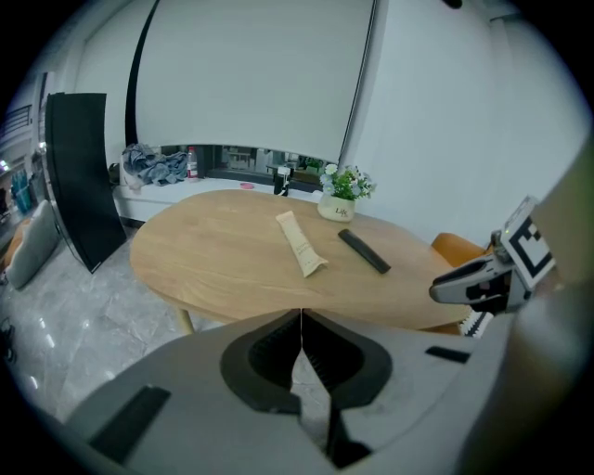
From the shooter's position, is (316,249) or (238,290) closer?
(238,290)

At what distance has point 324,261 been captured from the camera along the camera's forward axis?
0.757 feet

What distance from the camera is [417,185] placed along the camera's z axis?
1.983ft

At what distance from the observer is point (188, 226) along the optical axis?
275 mm

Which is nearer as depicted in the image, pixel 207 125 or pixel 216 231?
pixel 216 231

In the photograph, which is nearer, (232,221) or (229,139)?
(232,221)

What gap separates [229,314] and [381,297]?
24.4cm

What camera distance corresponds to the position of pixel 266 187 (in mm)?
866

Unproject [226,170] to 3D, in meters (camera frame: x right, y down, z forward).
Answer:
(-0.536, -0.511, 0.925)

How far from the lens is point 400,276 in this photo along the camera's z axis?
10.84 inches

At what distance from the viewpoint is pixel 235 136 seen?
0.67 meters

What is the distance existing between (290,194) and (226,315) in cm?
77.6

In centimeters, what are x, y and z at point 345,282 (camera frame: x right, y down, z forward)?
(8.4, 7.9, 23.5)

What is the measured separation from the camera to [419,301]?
0.719 ft

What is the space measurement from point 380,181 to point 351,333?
0.76 m

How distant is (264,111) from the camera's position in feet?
1.93

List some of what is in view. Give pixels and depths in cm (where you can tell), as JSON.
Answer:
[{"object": "black cabinet", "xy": [78, 176]}, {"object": "tube", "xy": [302, 243], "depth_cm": 26.6}]

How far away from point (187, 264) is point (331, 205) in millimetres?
400
